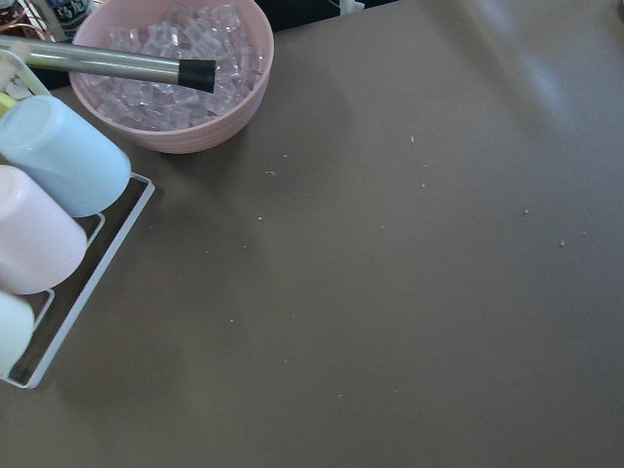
Roughly how far is the spot at 370,370 from the spot at 609,49 in the actual scene?
Somewhere around 50 cm.

What is the Euclidean distance between the spot at 83,158 and the spot at 583,22?
Best guess: 61 cm.

Determine whether the spot at 609,49 is positioned farther from the camera than the spot at 83,158.
Yes.

is the spot at 101,302 further away than 24 cm from cam
Yes.

Checking: how far is the spot at 370,370 from my camera right now?
Its depth is about 42 cm.

Which is further off, the spot at 504,275 or the spot at 583,22?
It would be the spot at 583,22.

